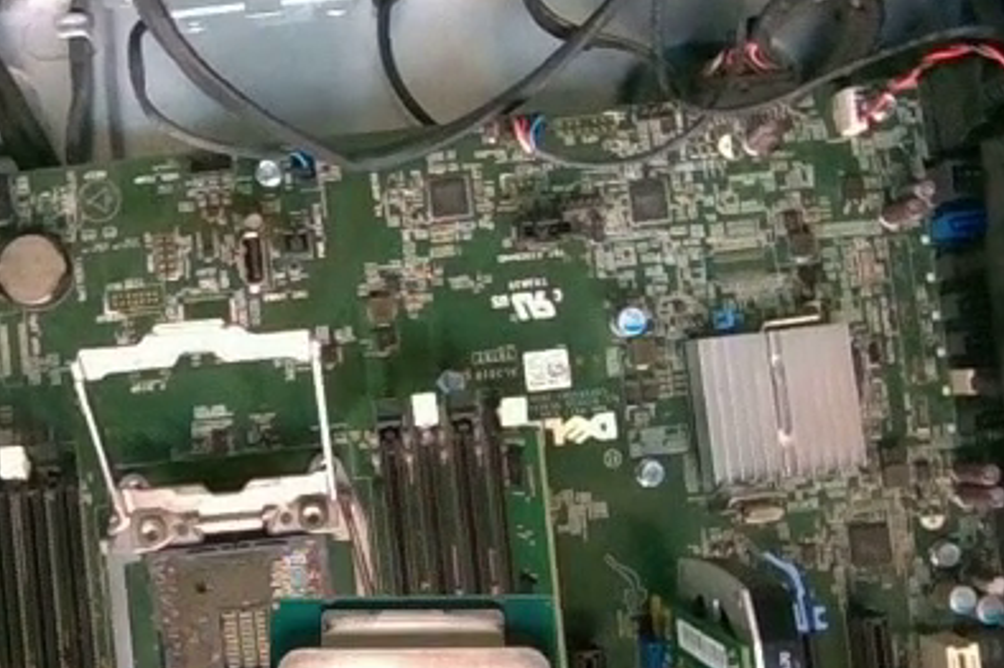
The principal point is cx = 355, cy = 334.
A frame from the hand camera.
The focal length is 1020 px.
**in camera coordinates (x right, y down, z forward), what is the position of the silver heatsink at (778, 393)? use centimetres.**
(11.9, 1.7, 28.5)

